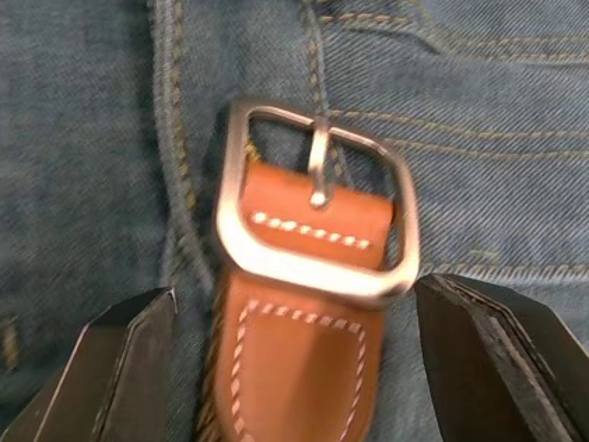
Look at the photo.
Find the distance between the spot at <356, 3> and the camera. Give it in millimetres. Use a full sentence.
The spot at <356, 3> appears at a camera distance of 154mm.

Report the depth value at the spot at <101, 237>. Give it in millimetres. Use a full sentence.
Along the camera's viewing axis, the spot at <101, 237> is 111mm out.

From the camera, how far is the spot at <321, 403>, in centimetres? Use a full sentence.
The range from the camera to the spot at <321, 403> is 10.4cm.

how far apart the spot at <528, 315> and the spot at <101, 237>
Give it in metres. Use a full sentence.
The real-world distance between the spot at <528, 315> and the spot at <101, 237> is approximately 0.080m.

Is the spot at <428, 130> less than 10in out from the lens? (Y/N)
Y

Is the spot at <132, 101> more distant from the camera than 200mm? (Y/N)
N

